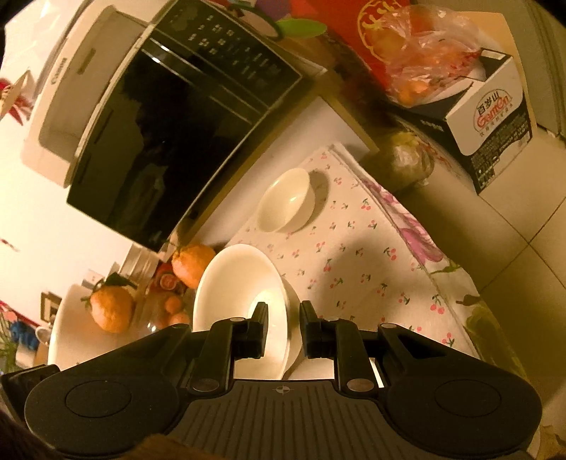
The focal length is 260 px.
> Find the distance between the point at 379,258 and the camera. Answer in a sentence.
It's 26.0 cm away.
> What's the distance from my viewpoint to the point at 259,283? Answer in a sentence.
It's roughly 18.6 cm from the lens.
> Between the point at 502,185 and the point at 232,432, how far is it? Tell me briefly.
Somewhere around 65.7 cm.
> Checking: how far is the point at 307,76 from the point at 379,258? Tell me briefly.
roughly 34.6 cm
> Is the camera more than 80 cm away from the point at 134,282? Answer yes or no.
no
